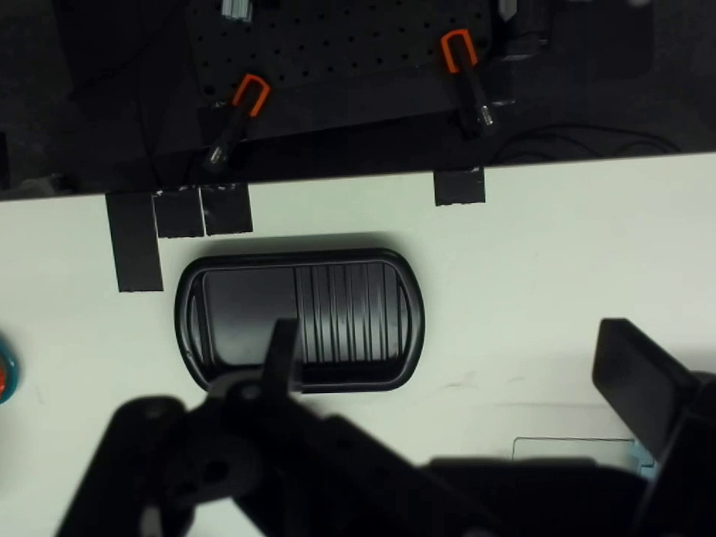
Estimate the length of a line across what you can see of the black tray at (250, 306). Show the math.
True size ≈ 26.3 cm
Edges: (175, 329), (425, 317)
Size in the image = √((425 − 175)² + (329 − 317)²) = 250 px
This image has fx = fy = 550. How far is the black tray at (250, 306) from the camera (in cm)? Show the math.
Depth = focal length × true size / size in the image = 550 × 26.3 / 250 = 57.9 cm
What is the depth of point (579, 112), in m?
1.226
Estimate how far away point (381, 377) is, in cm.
57.6
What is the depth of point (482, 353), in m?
0.586
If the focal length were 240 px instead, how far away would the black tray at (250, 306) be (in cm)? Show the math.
Depth = focal length × true size / size in the image = 240 × 26.3 / 250 = 25.2 cm
